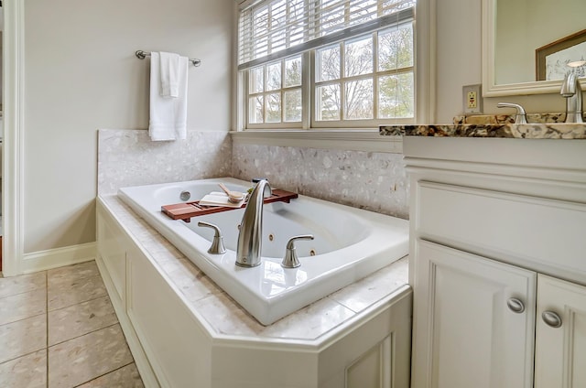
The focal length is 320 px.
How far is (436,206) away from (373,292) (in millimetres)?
329

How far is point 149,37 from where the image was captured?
251cm

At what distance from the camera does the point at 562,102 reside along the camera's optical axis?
1136 millimetres

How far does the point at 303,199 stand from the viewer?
2047mm

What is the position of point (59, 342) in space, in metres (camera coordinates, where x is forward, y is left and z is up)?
(1.45, 1.06, -0.67)

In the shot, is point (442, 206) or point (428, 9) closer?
point (442, 206)

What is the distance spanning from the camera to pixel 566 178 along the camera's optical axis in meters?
0.63

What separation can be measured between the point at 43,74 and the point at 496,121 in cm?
264

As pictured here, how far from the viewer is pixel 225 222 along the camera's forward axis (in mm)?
1940

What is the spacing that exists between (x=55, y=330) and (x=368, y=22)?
223 centimetres

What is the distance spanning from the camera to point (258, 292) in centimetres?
86

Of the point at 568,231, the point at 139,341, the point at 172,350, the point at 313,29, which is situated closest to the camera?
the point at 568,231

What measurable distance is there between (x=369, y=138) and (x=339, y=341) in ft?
4.04

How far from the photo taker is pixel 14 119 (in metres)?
2.02

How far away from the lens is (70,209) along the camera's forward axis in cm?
233

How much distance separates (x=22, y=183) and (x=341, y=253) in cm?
220

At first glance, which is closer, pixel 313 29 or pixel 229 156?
pixel 313 29

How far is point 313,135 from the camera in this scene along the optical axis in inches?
83.1

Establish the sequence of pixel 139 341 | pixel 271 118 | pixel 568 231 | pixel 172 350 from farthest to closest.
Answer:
pixel 271 118 → pixel 139 341 → pixel 172 350 → pixel 568 231

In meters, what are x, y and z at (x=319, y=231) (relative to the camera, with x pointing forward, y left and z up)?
(1.82, -0.15, -0.21)

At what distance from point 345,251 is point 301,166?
116 cm

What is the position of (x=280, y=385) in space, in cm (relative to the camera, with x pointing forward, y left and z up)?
(75, 3, -45)

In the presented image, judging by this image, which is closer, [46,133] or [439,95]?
[439,95]
